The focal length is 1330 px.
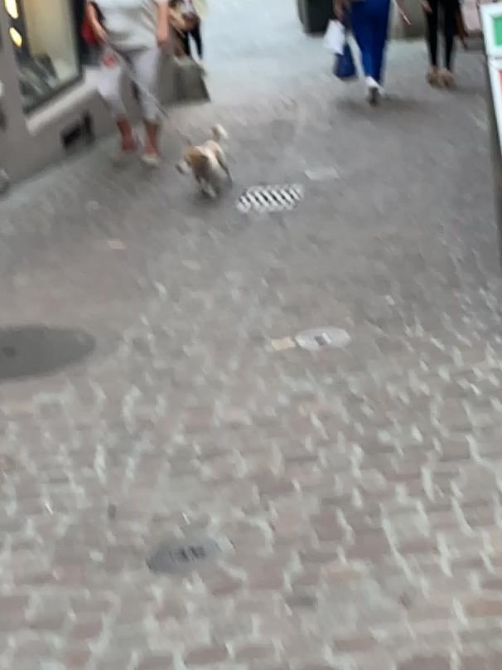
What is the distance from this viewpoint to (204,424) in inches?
165

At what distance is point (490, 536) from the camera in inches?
126

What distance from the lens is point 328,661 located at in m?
2.78

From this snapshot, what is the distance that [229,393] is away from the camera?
4.45 meters

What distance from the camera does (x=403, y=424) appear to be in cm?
400

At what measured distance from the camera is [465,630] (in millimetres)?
2815

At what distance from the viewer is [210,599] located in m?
3.11
